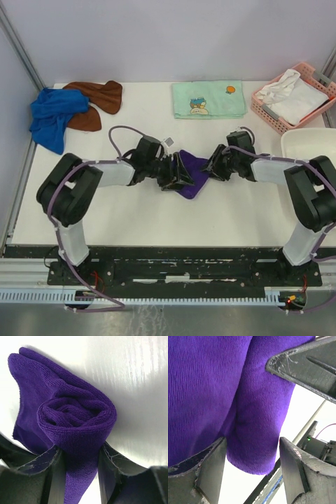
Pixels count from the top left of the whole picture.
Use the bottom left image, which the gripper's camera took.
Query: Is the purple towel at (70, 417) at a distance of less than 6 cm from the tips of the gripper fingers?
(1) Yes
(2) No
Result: 1
